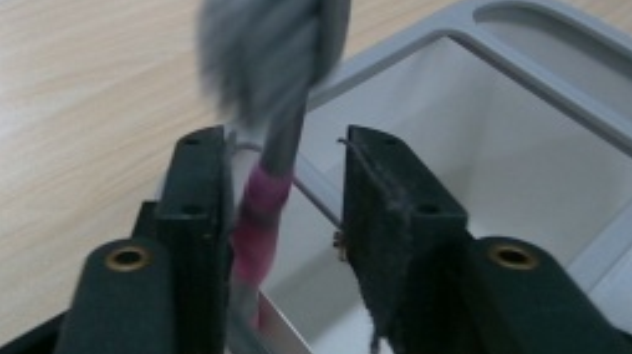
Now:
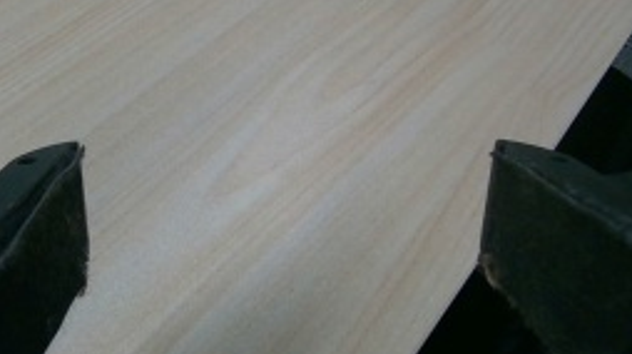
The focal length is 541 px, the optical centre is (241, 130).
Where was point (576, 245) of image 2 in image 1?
on the gripper
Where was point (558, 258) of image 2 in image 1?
on the gripper
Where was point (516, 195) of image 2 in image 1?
on the gripper
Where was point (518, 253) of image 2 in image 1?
on the gripper
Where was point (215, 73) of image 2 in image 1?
out of view
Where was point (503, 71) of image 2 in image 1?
out of view
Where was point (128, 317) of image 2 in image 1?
out of view
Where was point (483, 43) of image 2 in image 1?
out of view
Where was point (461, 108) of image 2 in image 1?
out of view
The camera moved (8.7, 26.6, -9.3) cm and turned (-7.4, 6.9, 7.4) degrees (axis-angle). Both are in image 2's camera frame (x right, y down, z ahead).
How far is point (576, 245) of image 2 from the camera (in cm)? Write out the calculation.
In image 1: it moves with the camera, so can't triangulate
Estimated depth: about 7.4 cm
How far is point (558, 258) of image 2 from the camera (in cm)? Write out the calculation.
In image 1: it moves with the camera, so can't triangulate
Estimated depth: about 7.8 cm
